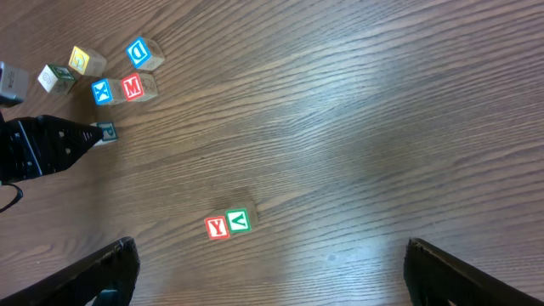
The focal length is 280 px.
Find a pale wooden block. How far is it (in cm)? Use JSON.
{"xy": [87, 62], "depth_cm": 37.7}
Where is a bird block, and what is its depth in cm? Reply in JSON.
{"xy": [144, 52], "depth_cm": 34.7}
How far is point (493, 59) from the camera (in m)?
0.27
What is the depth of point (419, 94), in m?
0.29
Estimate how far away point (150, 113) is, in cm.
39.7
